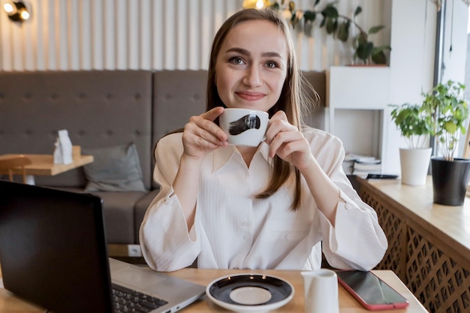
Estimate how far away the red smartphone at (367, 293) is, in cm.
76.1
